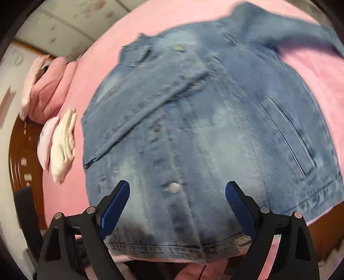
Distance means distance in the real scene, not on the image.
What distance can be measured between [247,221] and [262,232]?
1.9cm

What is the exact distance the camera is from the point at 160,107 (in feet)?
0.846

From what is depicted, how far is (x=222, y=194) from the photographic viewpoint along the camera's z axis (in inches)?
6.84

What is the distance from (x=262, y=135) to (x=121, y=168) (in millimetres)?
283

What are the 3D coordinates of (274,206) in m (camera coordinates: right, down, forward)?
(0.137, 0.082, 0.130)

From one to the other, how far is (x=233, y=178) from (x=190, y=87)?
179mm

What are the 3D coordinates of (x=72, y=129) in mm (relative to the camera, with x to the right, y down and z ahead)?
(-472, -81, 473)

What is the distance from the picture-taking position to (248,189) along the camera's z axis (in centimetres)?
15.7

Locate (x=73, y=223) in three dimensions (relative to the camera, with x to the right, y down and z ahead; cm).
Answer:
(-6.3, 4.7, 5.3)

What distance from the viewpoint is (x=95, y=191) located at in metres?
0.309

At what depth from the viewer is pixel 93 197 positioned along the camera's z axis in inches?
12.30

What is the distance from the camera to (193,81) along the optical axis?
0.754ft

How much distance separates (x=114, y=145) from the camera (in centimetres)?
30.6

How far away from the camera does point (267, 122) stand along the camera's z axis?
160 mm

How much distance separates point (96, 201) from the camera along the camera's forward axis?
0.301 m
